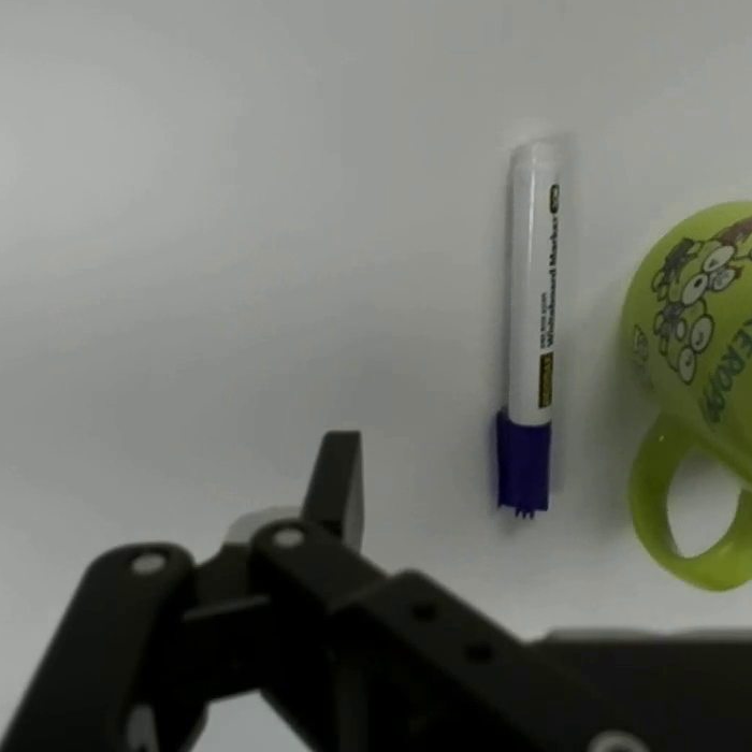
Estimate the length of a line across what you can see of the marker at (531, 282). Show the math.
Actual size ~ 13.3 cm
Edges: (517, 515), (540, 139)
Apparent size = sqrt((540 - 517)**2 + (515 - 139)**2) = 377 px
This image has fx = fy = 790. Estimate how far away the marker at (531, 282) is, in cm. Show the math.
Distance from the camera = focal length * actual size / apparent size = 790 * 13.3 / 377 = 27.9 cm
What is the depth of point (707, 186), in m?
0.27
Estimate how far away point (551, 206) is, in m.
0.25
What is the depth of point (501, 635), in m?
0.09
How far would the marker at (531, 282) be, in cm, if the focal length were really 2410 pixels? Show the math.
Distance from the camera = focal length * actual size / apparent size = 2410 * 13.3 / 377 = 85.0 cm
